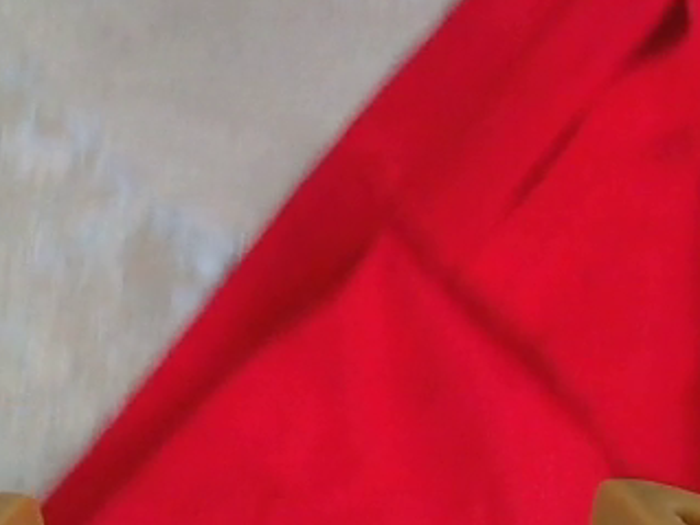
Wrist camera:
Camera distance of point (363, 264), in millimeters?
194 millimeters
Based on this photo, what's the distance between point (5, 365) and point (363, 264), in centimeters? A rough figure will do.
8 centimeters
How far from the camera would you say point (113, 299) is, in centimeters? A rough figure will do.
18 centimeters
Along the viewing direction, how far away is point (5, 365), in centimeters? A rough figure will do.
18 centimeters
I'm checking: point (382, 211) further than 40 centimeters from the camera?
no
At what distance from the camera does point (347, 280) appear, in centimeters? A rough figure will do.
19 centimeters
